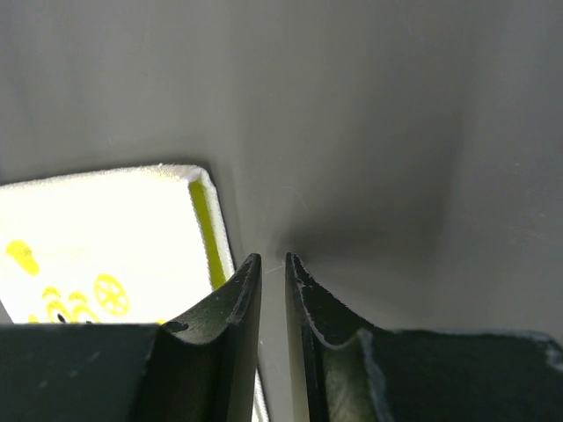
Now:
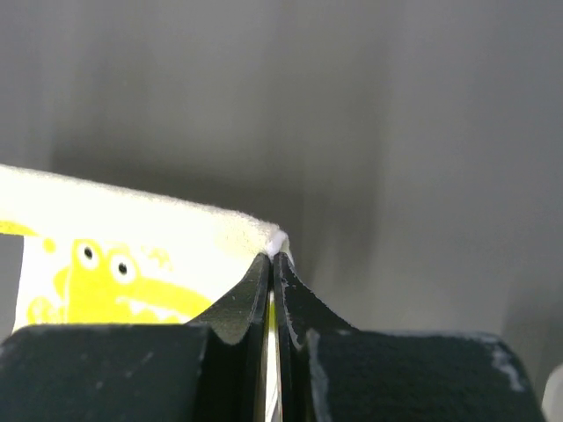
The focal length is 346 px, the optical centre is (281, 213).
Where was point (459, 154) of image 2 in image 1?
[511, 34]
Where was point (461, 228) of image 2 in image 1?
[507, 171]
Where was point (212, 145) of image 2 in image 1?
[137, 70]
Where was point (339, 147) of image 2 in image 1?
[302, 49]
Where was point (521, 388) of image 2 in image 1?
on the gripper
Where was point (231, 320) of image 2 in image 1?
on the gripper
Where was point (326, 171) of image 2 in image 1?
[288, 92]
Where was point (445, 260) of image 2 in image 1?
[477, 224]
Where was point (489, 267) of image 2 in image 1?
[554, 235]
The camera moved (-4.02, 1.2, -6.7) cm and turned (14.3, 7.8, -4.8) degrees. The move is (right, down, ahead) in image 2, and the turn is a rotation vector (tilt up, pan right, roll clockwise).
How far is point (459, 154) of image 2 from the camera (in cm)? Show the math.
Match in image 1: (511, 34)
Lens distortion: small
With the camera's turn undone = (511, 34) rotated by (-14.3, -7.8, 4.8) degrees = (442, 156)
Disparity in x = 442 − 459 = -17 px
Pixels from centre = 442 − 281 = 161 px
Depth = (focal length × move right − pixels from centre × move ahead) ÷ disparity = (346 × (-4.02) − 161 × (-6.7)) ÷ (-17) = (-1390.92 − (-1078.7)) ÷ (-17) = -312.22 ÷ (-17) = 18.4 cm
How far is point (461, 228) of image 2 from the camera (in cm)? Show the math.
Match in image 1: (507, 171)
Lens distortion: small
With the camera's turn undone = (507, 171) rotated by (-14.3, -7.8, 4.8) degrees = (445, 274)
Disparity in y = 274 − 228 = 46 px
Pixels from centre = 274 − 213 = 61 px
Depth = (focal length × move down − pixels from centre × move ahead) ÷ disparity = (346 × 1.2 − 61 × (-6.7)) ÷ 46 = (415.2 − (-408.7)) ÷ 46 = 823.9 ÷ 46 = 17.9 cm
